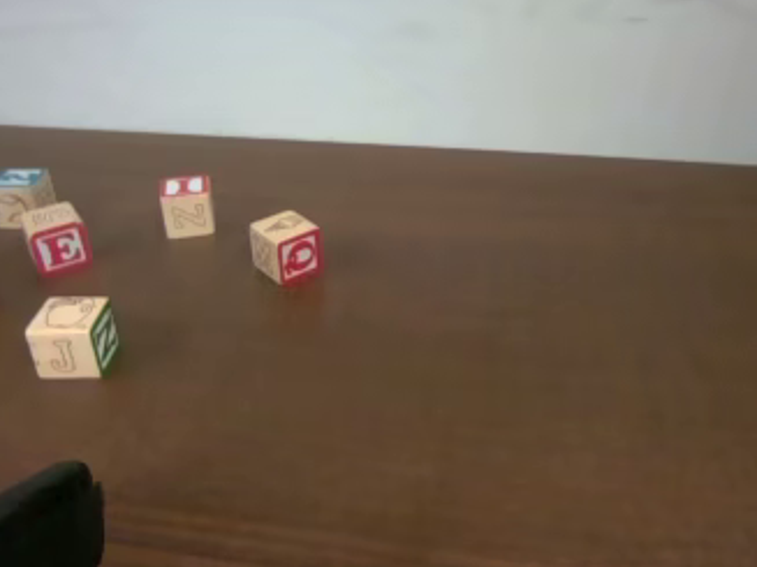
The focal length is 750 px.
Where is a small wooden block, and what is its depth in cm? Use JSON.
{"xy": [70, 334], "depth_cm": 35.6}
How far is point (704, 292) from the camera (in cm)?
45.2
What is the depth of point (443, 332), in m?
0.41
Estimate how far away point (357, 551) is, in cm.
28.7
